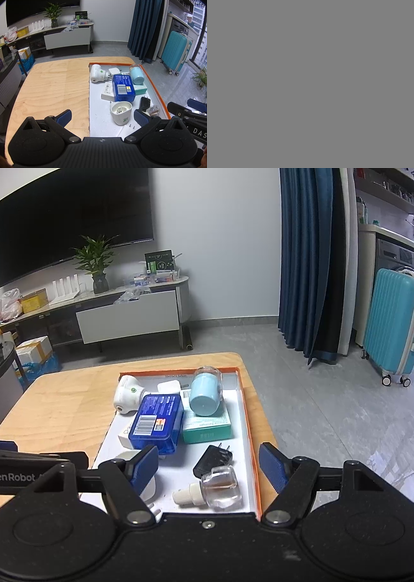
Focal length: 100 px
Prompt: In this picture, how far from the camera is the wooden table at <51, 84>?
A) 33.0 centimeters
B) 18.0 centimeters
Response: A

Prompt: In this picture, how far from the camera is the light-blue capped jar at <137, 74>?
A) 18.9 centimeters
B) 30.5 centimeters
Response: B

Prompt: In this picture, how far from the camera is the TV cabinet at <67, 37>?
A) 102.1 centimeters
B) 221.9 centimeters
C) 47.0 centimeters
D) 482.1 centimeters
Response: A

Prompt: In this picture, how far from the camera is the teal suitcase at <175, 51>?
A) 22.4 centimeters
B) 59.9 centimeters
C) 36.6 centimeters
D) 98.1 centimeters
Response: D

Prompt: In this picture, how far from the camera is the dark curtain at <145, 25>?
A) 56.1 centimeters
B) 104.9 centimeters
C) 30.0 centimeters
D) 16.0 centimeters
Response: B

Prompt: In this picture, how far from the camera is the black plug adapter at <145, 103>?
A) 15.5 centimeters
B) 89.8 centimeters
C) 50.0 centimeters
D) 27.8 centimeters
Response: D

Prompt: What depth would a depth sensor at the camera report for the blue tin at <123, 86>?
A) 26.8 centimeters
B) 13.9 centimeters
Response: A

